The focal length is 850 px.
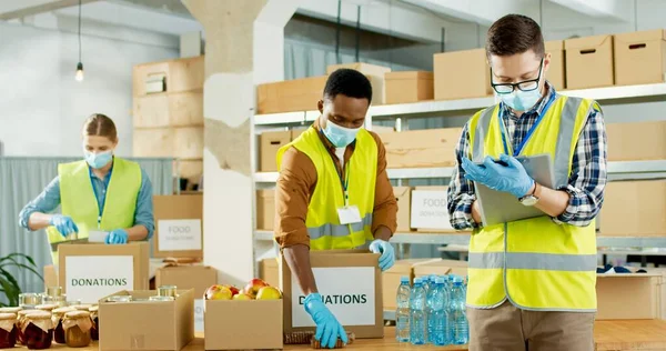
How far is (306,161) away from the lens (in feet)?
9.40

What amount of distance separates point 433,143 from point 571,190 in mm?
3012

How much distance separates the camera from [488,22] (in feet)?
31.1

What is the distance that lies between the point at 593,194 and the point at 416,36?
8602 millimetres

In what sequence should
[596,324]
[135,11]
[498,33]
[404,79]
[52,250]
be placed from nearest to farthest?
[498,33] < [596,324] < [52,250] < [404,79] < [135,11]

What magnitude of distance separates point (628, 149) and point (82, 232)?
285 cm

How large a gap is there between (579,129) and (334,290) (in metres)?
1.03

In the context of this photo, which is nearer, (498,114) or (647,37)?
(498,114)

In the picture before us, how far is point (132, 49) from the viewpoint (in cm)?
1041

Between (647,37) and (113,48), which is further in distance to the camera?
(113,48)

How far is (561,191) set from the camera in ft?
6.84

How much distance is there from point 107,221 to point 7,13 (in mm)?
5629

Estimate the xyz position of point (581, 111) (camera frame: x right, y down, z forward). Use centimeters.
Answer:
(63, -16, 215)

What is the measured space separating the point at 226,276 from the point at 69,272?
101 inches

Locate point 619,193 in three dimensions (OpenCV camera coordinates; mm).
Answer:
(1504, 96, 4453)

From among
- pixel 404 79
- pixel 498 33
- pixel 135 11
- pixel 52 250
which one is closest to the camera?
pixel 498 33

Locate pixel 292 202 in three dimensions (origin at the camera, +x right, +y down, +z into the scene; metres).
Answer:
(-0.13, 0.09, 2.78)

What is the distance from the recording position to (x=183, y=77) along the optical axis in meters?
8.58

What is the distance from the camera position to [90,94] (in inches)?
396

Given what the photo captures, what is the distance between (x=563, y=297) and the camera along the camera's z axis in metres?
2.12

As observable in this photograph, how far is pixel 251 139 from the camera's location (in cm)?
586

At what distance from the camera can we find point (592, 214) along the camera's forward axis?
2.10 meters

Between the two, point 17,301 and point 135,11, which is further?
point 135,11
